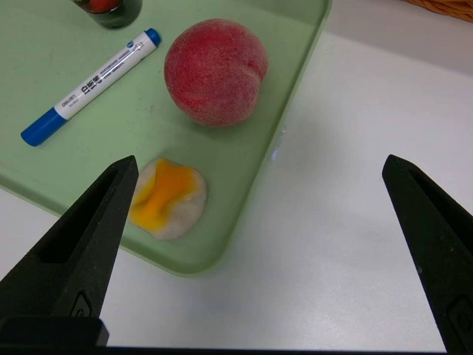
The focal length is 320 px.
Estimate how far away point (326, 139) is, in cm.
25.2
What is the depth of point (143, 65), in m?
0.278
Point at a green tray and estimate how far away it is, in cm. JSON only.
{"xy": [9, 52], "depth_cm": 29.9}
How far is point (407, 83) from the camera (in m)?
0.248
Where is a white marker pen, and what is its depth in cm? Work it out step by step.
Position in the image: (140, 47)
Endpoints: (25, 141), (157, 33)
Apparent size = √((157 − 25)² + (141 − 33)²) = 171 px
True size ≈ 14.5 cm
Depth = focal length × true size ÷ apparent size = 320 × 14.5 ÷ 171 = 27.1 cm
